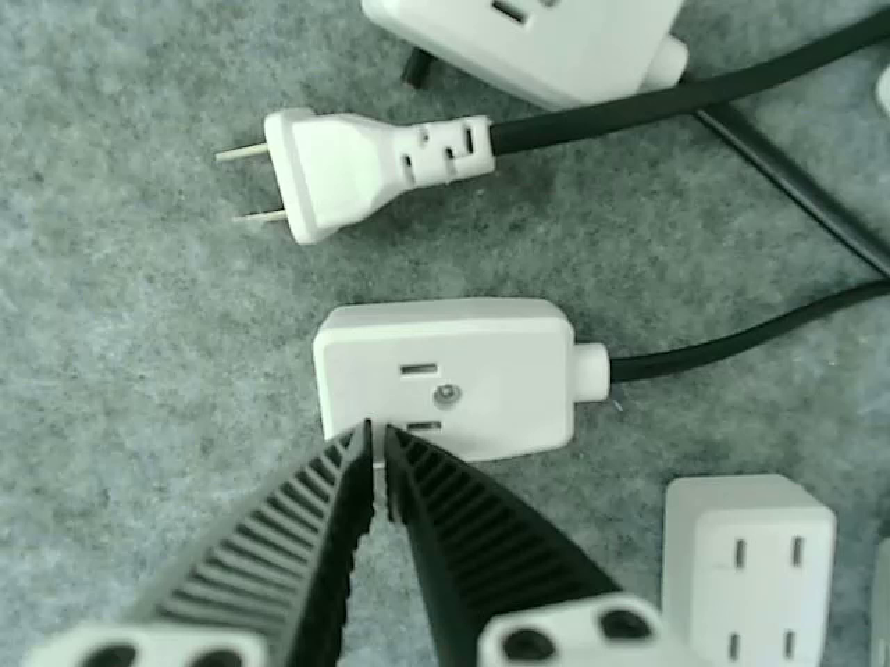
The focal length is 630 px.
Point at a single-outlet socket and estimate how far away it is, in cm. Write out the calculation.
Position in the image: (460, 375)
Edges: (316, 379), (611, 379)
Apparent span = 611 - 316 = 295 px
Physical span ≈ 5.8 cm
Depth = focal length · physical span / apparent span = 630 · 5.8 / 295 = 12.4 cm
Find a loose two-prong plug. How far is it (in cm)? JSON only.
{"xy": [363, 157], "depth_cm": 10.9}
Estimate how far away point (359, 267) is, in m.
0.133
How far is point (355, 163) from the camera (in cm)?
11.0
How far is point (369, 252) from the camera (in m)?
0.132
